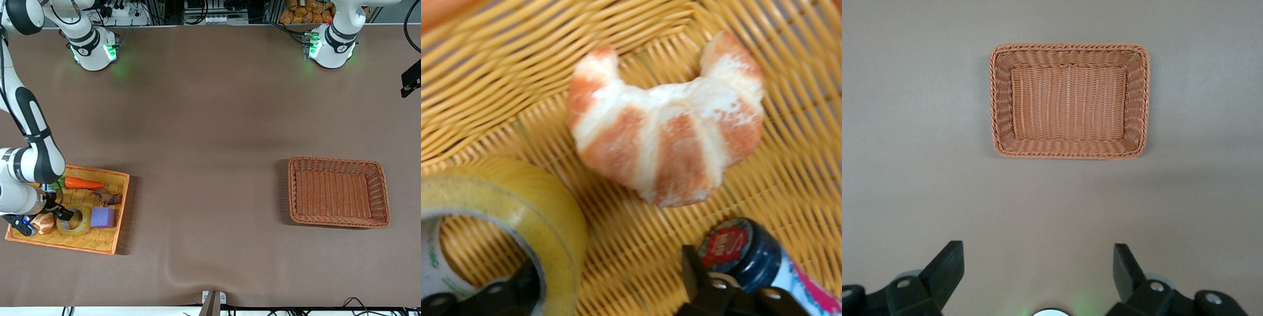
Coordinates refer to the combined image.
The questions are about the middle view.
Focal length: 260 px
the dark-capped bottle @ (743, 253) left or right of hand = Right
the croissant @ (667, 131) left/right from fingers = 2.6 cm right
